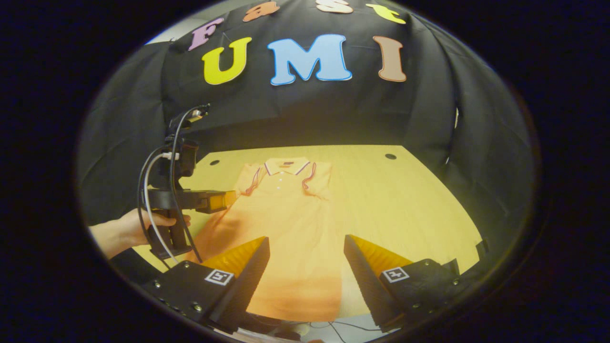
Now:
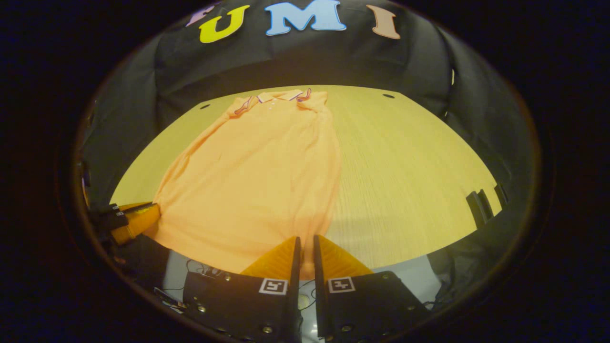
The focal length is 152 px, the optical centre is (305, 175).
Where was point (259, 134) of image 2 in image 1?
[270, 222]
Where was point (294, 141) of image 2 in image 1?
[300, 235]
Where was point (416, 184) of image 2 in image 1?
hidden
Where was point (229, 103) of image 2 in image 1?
[239, 169]
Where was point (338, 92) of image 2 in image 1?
[342, 158]
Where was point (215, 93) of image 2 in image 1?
[224, 146]
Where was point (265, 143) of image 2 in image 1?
[276, 234]
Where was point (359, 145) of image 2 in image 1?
hidden
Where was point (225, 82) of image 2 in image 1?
[234, 136]
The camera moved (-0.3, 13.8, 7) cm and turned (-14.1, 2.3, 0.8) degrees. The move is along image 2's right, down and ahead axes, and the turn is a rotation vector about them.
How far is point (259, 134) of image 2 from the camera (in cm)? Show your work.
Match in image 1: (270, 222)
Lens distortion: too large to triangulate
Depth ≈ 29.1 cm
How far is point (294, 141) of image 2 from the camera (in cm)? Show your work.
Match in image 1: (300, 235)
Lens distortion: too large to triangulate
Depth ≈ 26.7 cm
